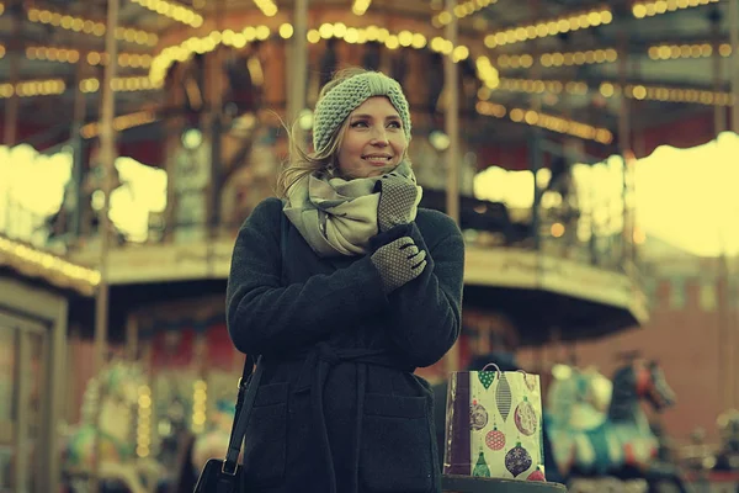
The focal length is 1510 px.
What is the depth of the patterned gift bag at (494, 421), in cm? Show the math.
Edges: (494, 362), (494, 478)
Physical size ~ 25.8 cm
Apparent size = 478 - 362 = 116 px
Distance = focal length * physical size / apparent size = 1510 * 25.8 / 116 = 335.8 cm
